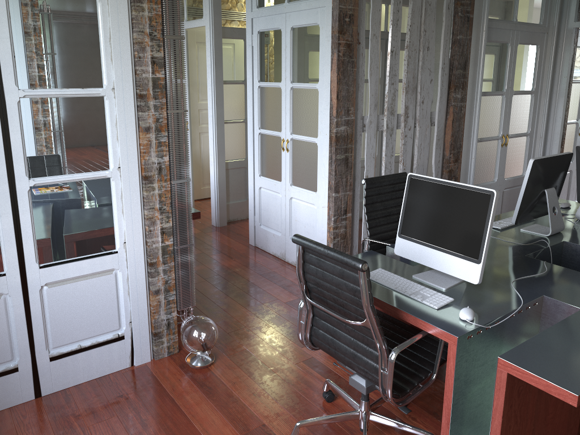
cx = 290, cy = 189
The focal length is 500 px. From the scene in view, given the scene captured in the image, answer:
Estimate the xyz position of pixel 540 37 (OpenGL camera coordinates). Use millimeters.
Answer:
(2402, 1455, -4806)

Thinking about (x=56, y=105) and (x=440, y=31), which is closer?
(x=56, y=105)

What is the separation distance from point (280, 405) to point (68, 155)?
1.69 metres

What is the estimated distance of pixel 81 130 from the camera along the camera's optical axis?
2572 millimetres

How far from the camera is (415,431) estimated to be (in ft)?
7.34

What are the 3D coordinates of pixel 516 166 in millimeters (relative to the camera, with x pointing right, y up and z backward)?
(2258, 226, -5005)

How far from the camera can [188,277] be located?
3036mm

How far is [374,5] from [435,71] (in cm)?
291

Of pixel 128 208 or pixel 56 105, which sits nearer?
pixel 56 105

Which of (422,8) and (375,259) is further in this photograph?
(422,8)

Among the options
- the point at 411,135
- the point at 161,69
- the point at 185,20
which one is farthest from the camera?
the point at 185,20

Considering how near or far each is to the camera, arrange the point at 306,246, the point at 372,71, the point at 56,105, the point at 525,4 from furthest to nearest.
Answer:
the point at 525,4
the point at 372,71
the point at 56,105
the point at 306,246

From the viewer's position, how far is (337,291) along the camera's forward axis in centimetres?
204

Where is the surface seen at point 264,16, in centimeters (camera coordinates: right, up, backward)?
(-22, 151, -437)

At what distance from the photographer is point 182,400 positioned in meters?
2.66

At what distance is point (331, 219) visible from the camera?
11.7 feet

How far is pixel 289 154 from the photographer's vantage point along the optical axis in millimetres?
4361

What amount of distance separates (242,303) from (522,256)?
2.00 m

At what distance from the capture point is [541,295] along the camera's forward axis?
2.24m

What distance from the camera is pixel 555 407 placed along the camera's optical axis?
204 cm

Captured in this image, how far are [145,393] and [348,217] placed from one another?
5.83 ft

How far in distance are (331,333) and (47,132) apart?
5.51 ft

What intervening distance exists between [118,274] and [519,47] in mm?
4010
